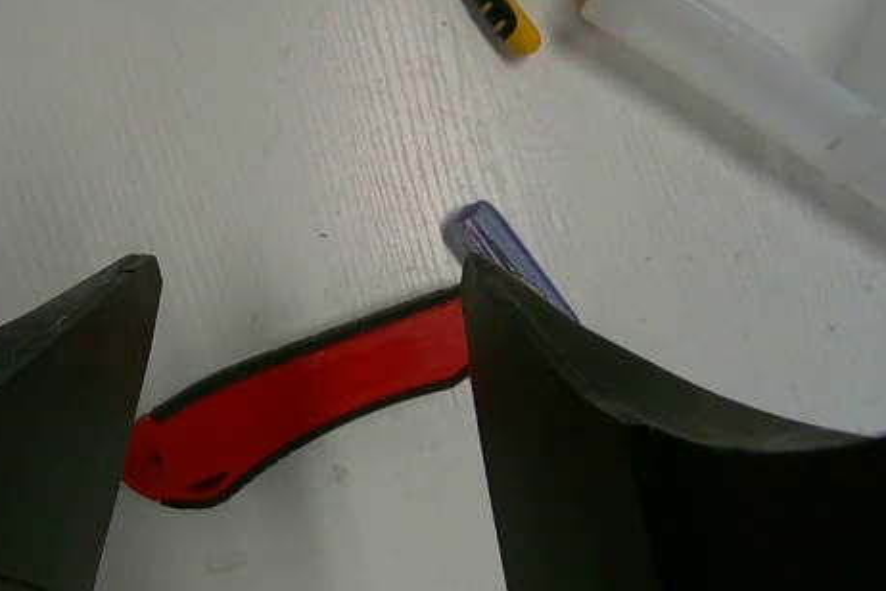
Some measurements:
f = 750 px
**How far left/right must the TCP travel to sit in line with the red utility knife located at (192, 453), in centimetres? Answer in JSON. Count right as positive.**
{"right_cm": -4.4}

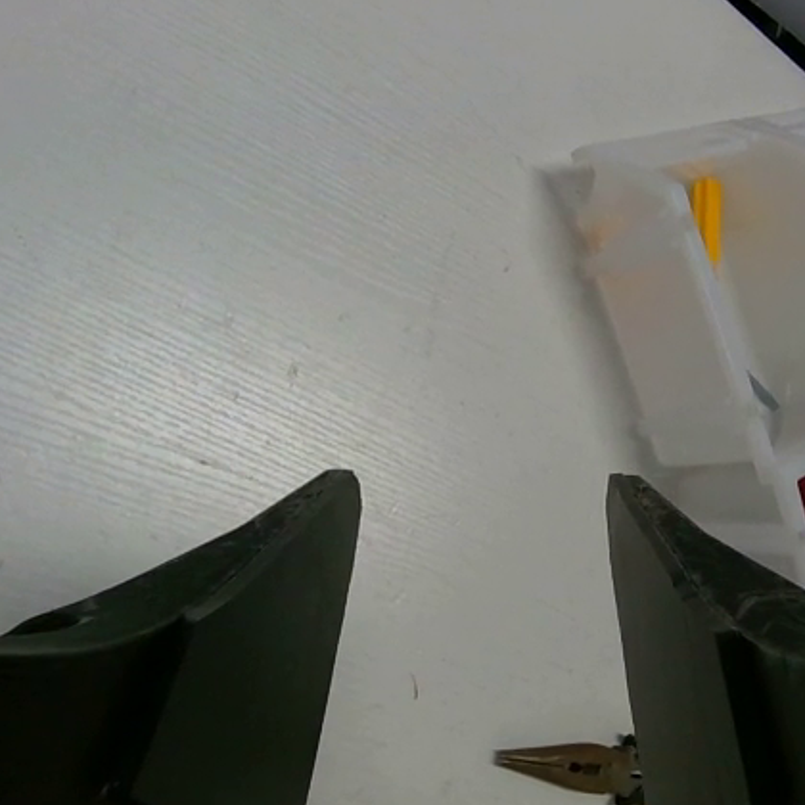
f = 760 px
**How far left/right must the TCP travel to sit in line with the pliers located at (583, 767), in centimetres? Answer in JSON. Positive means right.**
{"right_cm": 4.1}

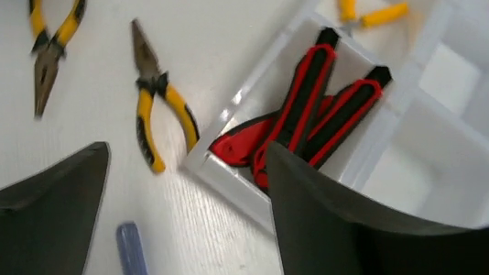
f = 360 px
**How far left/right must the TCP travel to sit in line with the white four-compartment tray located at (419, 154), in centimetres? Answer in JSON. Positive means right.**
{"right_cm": 23.8}

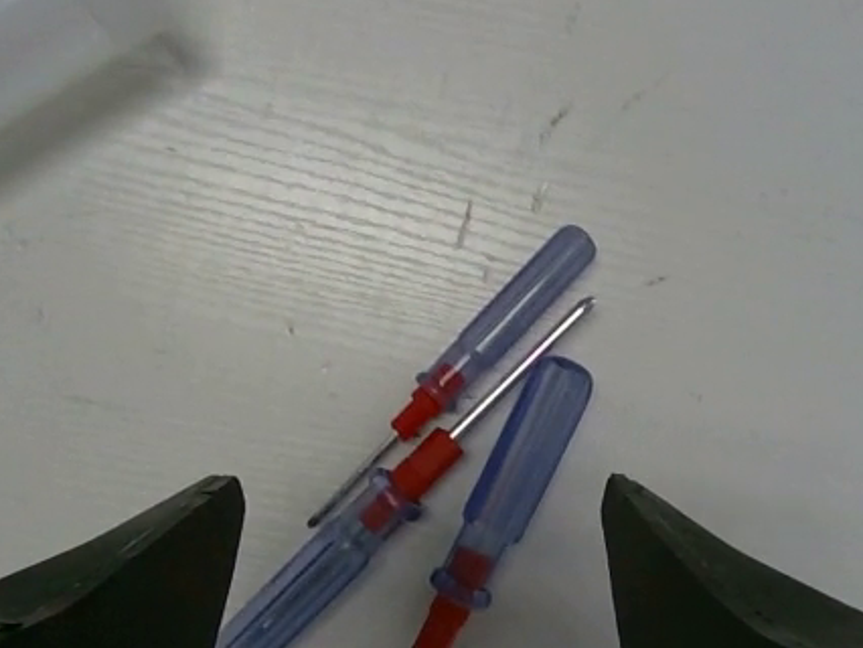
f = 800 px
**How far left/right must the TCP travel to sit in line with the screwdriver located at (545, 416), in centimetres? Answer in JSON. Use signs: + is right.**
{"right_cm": 3.4}

